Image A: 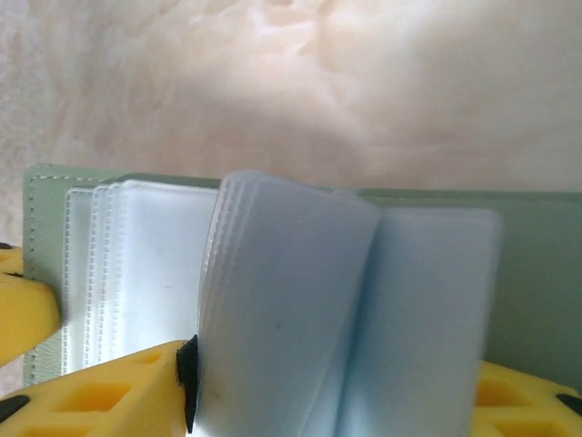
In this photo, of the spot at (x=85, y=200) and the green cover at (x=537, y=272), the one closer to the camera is the green cover at (x=537, y=272).
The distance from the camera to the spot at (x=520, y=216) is 7.8 cm.
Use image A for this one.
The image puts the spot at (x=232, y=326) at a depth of 7.6 cm.
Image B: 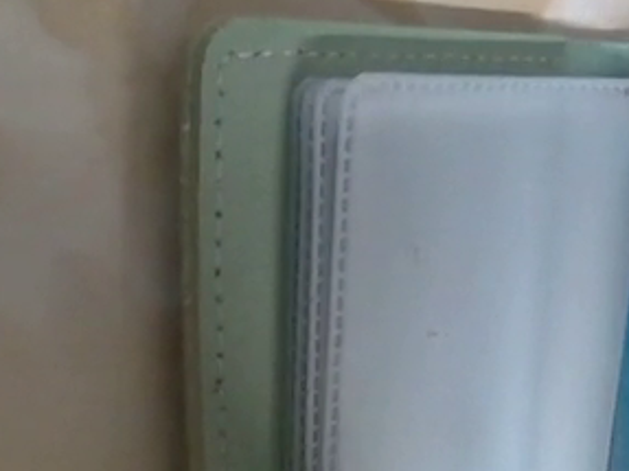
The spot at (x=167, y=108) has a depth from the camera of 8.9 cm.
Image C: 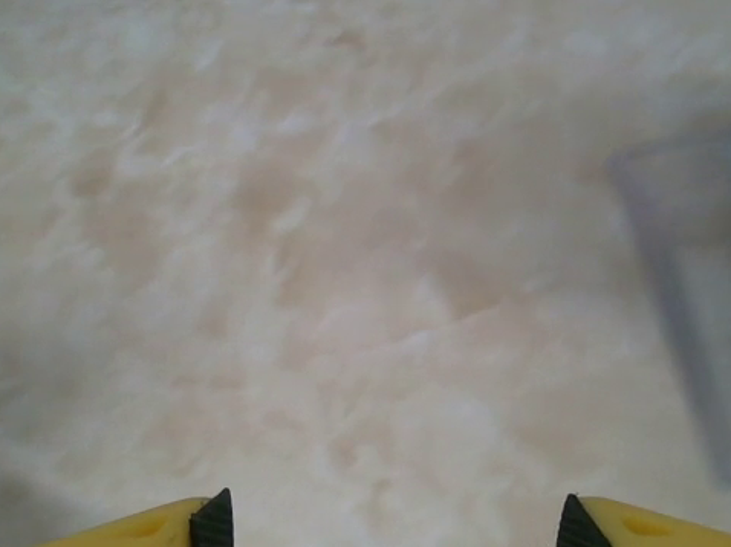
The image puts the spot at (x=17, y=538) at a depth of 30.8 cm.
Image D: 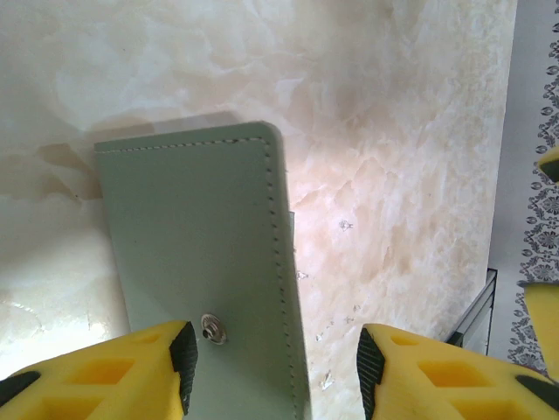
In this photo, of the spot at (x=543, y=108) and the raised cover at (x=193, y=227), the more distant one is the spot at (x=543, y=108).
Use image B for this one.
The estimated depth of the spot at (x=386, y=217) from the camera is 9.4 cm.
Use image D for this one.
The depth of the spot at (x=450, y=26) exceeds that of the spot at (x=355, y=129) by 9.2 cm.
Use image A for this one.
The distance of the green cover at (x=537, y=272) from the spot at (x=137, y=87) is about 19.4 cm.
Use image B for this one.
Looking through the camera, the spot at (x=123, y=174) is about 8.7 cm away.
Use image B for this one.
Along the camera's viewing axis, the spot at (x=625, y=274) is 12.3 cm out.
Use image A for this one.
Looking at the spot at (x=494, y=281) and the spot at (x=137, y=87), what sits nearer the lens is the spot at (x=494, y=281).
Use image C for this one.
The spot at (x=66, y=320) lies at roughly 34.9 cm from the camera.
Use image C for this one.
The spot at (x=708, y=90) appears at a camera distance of 24.7 cm.
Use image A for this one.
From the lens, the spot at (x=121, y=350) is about 10.7 cm away.
